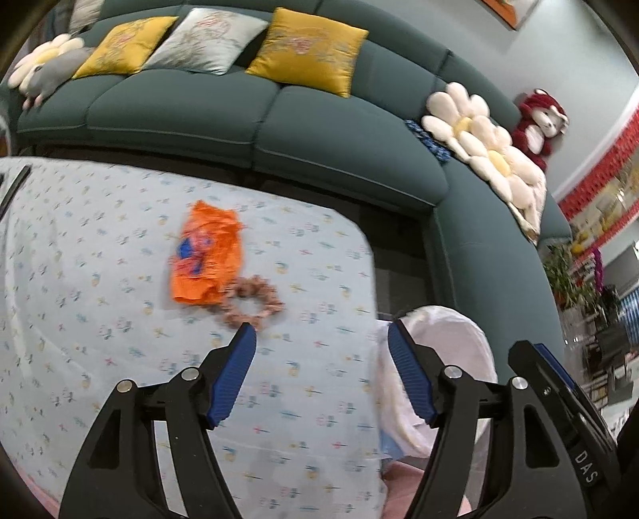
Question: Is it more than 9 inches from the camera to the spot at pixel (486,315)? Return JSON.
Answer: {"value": true}

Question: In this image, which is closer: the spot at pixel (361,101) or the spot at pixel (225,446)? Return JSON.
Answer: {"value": "spot at pixel (225,446)"}

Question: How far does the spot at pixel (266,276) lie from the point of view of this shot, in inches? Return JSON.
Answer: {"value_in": 12.7}

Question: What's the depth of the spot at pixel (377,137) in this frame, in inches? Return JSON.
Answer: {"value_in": 29.7}

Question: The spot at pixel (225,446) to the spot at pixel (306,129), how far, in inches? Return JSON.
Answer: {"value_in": 29.9}

